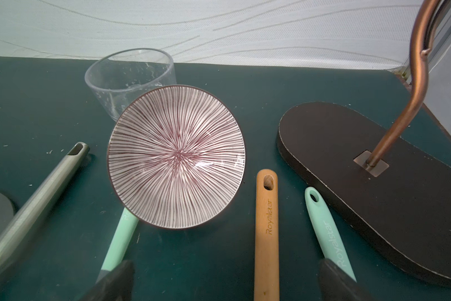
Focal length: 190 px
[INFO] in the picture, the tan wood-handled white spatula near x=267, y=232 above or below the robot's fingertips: above
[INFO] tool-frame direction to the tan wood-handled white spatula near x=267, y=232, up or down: down
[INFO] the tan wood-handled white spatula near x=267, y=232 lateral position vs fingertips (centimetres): right: 3.7
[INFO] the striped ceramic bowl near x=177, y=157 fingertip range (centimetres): 10.9
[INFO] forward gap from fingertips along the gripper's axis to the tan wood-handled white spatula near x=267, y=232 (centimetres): 5.9
